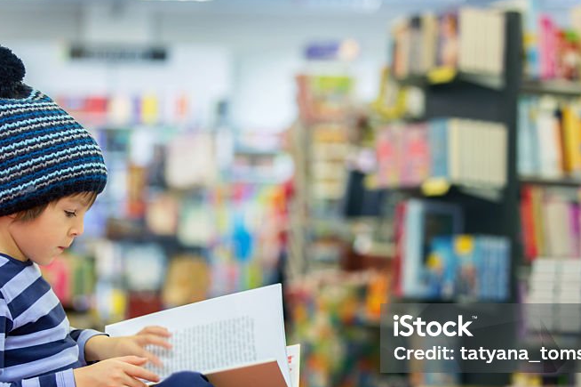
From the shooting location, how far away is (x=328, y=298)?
5.66 metres

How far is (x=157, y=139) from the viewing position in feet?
32.1

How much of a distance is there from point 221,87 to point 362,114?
5.59 meters

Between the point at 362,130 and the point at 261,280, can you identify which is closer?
the point at 362,130

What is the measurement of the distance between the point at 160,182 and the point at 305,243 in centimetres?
220

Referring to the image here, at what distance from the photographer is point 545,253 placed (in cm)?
488

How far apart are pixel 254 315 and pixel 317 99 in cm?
478

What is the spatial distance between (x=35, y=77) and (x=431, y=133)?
7675mm

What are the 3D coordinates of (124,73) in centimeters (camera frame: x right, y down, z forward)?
(-179, -129, 1165)

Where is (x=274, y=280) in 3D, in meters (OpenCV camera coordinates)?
(-0.11, 0.63, 7.77)

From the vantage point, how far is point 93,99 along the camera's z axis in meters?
10.4

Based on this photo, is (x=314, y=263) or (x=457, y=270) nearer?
(x=457, y=270)

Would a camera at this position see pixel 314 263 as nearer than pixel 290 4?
Yes

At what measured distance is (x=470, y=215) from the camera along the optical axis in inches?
190

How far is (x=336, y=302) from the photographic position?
5669 millimetres

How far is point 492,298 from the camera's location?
450cm

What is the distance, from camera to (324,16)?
39.4 ft

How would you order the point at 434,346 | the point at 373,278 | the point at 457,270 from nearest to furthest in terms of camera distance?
the point at 434,346
the point at 457,270
the point at 373,278

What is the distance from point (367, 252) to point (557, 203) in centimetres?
145

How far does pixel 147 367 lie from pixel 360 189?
4384mm

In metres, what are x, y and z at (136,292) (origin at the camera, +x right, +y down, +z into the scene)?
(-1.19, 0.76, 8.23)

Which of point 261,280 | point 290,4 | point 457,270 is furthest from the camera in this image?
point 290,4

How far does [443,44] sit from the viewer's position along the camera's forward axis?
15.6ft
